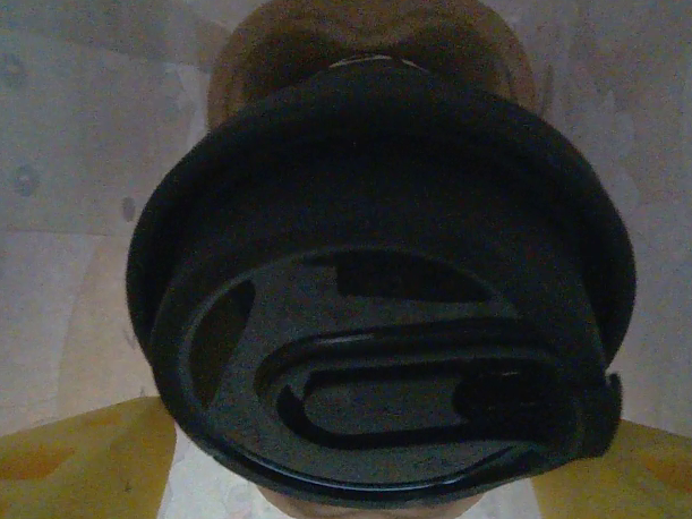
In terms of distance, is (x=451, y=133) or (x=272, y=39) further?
(x=272, y=39)

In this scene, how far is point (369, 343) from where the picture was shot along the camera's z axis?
6.4 cm

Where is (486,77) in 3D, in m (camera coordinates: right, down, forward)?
(0.035, -0.045, 0.109)

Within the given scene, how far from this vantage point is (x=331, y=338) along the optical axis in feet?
0.214

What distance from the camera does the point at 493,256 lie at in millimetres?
57

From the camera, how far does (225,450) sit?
0.079 metres

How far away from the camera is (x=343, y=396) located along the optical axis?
0.071 m

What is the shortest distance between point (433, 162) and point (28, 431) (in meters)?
0.080

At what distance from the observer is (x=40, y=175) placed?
199 millimetres

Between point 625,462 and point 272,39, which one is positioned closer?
point 625,462

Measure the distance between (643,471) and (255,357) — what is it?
62 mm

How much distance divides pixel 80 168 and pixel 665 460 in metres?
0.225

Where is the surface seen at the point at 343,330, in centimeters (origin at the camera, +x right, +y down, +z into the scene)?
(0.0, 1.0, 6.5)

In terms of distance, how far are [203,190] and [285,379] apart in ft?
0.105

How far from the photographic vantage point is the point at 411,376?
68 mm

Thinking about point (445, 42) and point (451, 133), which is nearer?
point (451, 133)

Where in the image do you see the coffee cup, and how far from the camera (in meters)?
[369,194], 0.059 meters

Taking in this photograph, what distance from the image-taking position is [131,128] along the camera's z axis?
0.191 meters
